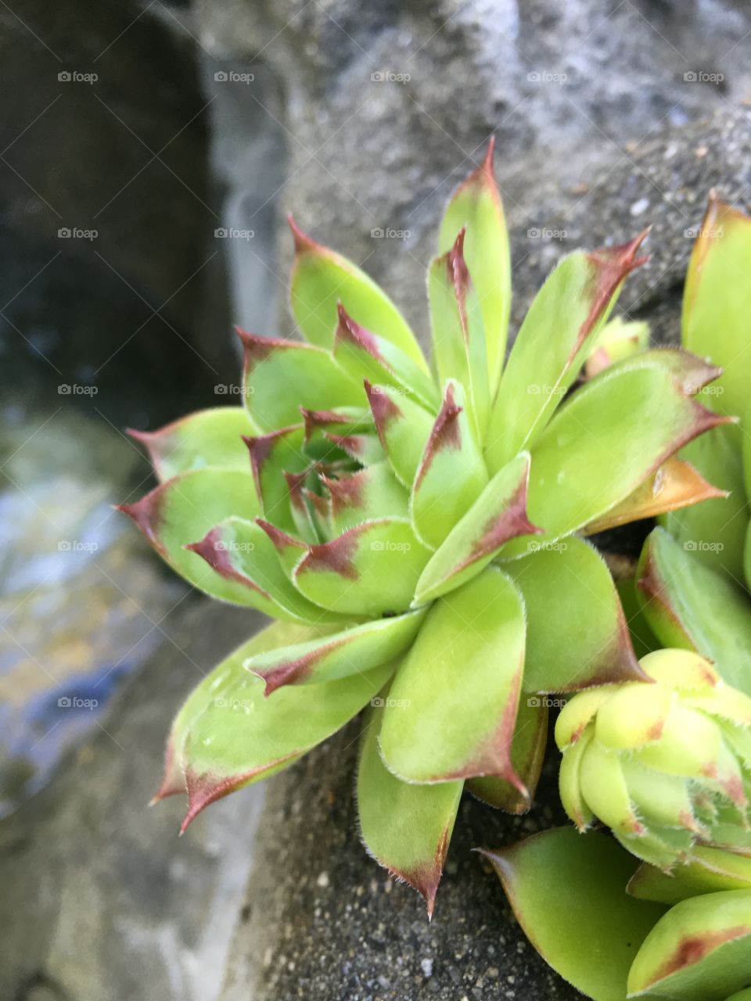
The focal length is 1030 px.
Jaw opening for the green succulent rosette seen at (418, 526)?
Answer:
My estimate is 6.8 cm.
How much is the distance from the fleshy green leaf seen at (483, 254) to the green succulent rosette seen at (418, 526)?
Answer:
Roughly 3.4 cm.
